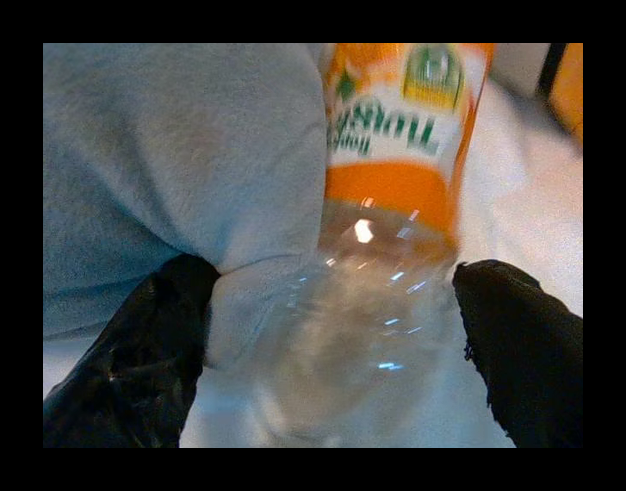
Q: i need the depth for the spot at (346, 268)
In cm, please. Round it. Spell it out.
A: Ten centimetres
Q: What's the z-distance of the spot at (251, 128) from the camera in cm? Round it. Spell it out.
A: Eight centimetres
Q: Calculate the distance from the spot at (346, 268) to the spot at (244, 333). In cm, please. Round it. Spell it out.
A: Three centimetres
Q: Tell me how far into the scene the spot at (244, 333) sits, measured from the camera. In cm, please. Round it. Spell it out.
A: Eight centimetres
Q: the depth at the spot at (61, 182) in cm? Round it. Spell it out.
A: Seven centimetres
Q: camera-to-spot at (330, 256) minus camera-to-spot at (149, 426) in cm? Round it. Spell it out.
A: Three centimetres
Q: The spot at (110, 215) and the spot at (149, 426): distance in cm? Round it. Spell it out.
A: Four centimetres
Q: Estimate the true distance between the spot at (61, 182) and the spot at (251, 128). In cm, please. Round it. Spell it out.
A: Four centimetres
